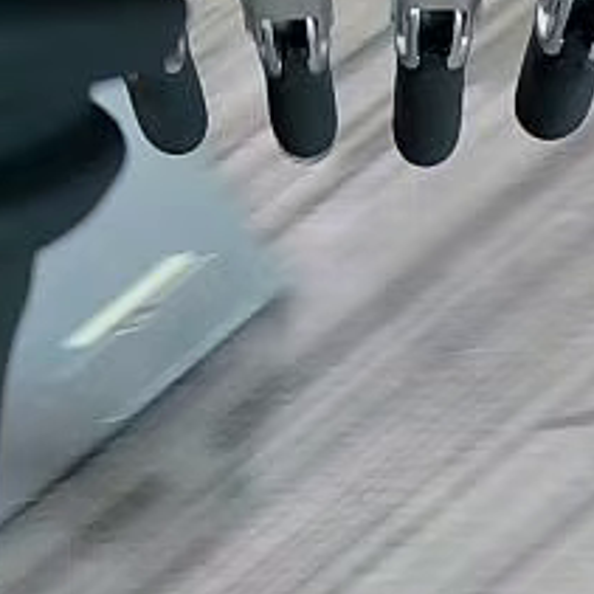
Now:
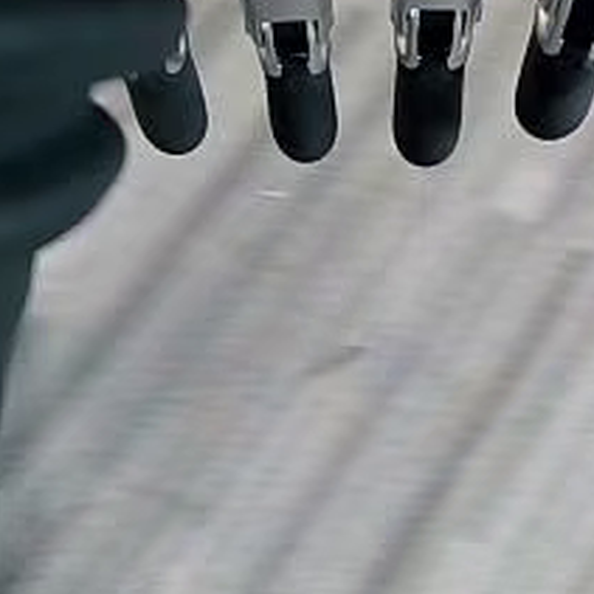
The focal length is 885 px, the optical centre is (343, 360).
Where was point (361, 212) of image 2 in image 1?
out of view
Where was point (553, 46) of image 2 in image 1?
on the gripper
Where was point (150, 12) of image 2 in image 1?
on the gripper
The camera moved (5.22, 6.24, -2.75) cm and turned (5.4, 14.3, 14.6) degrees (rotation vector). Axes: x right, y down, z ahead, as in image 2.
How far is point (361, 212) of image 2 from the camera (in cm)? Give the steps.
In image 1: out of view, so can't triangulate
Depth ≈ 71.0 cm
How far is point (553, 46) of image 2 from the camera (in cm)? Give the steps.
In image 1: it moves with the camera, so can't triangulate
Depth ≈ 16.1 cm
